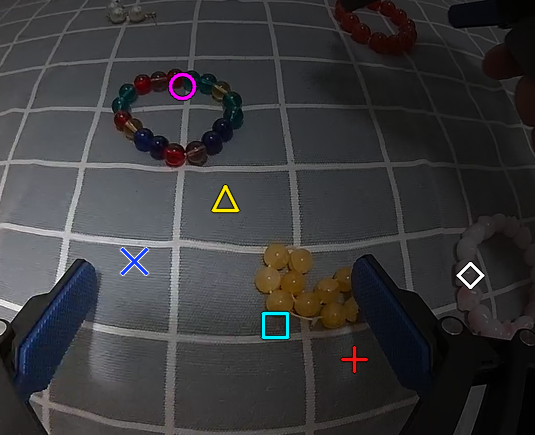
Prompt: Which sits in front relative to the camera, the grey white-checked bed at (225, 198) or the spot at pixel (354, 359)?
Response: The spot at pixel (354, 359).

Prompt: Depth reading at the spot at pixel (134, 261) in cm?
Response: The depth is 11.8 cm.

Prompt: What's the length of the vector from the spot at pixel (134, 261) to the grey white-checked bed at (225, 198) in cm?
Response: roughly 4.7 cm

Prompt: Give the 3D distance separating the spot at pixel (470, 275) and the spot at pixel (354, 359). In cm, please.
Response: About 6.7 cm apart.

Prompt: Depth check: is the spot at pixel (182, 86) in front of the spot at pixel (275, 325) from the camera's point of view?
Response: No

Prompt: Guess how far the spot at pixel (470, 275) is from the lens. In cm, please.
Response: It's 12.4 cm away.

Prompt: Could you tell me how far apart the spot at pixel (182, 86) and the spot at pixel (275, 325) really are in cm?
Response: Somewhere around 12.9 cm.

